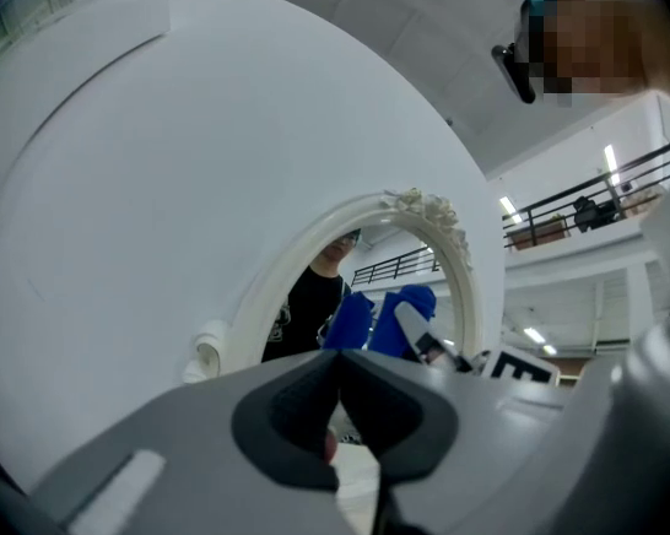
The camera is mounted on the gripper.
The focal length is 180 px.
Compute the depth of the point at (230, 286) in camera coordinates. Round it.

10in

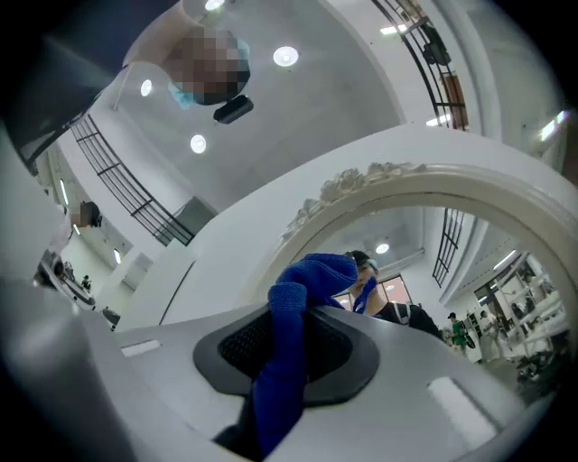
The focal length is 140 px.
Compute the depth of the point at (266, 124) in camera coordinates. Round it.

113in

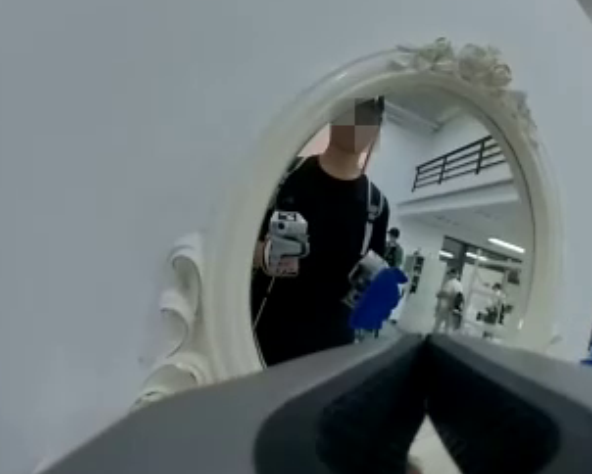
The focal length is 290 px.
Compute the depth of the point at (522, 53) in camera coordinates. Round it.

16in

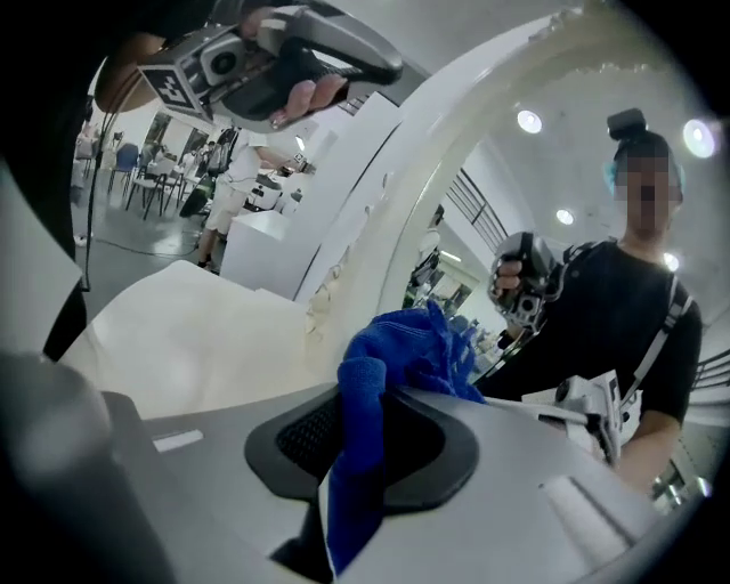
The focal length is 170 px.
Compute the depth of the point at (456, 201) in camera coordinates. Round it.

126in

